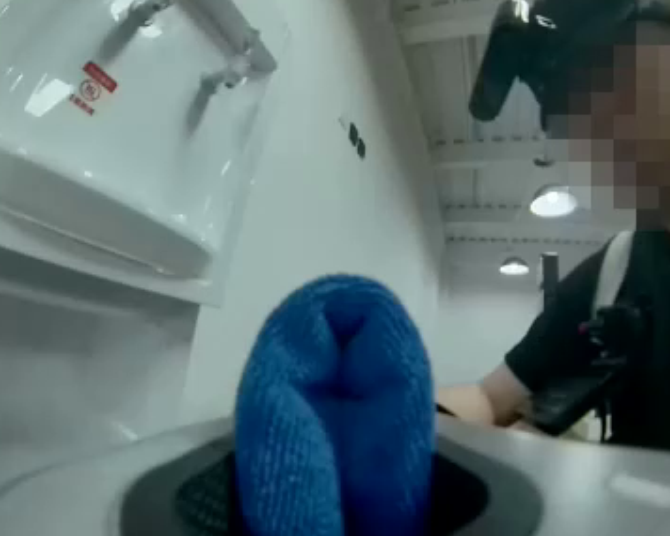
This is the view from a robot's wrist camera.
[INFO] the point at <66, 271> distance from lens: 17.0 centimeters
[INFO] depth reading for the point at <200, 202>: 29.9 centimeters
[INFO] the point at <179, 160> z distance from camera: 27.1 centimeters
[INFO] nearest to cam (the point at <435, 155>|the point at <219, 170>): The point at <219, 170>
[INFO] d(the point at <179, 160>, the point at <200, 202>): 5.2 centimeters
[INFO] camera range to the point at <159, 283>: 22.5 centimeters
[INFO] depth of the point at <456, 149>: 322.8 centimeters
